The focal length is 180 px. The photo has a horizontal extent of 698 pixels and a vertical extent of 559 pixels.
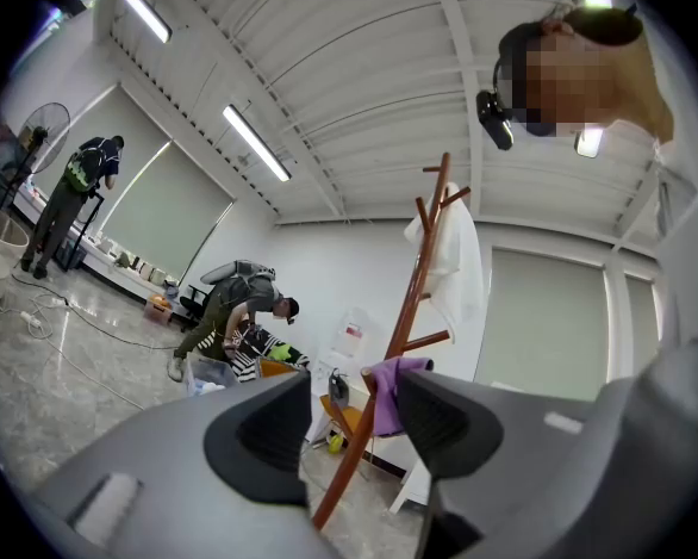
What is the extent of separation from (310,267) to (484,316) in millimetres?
2307

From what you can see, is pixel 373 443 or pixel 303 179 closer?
pixel 373 443

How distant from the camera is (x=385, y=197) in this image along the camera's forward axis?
7.461 feet

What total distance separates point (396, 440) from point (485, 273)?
1807 millimetres

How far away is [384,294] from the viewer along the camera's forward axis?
194.9cm

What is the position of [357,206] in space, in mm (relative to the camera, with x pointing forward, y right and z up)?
(2641, 132, 1115)

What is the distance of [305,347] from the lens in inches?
81.48

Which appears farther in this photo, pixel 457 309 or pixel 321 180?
pixel 321 180

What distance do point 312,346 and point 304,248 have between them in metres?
1.66

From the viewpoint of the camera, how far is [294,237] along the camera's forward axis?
3.27m

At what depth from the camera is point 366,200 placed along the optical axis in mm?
2477

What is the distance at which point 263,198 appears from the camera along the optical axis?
342.0 cm

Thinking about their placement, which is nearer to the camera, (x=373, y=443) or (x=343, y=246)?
(x=373, y=443)

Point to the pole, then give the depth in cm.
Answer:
(360, 440), 26.4 cm

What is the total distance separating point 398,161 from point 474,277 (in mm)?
1858

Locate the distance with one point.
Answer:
[228, 311]

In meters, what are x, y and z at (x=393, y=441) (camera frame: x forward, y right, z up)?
(1.172, 0.367, -1.375)

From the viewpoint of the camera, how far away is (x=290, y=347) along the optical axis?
6.641 ft

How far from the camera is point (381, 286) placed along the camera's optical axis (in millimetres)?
2010
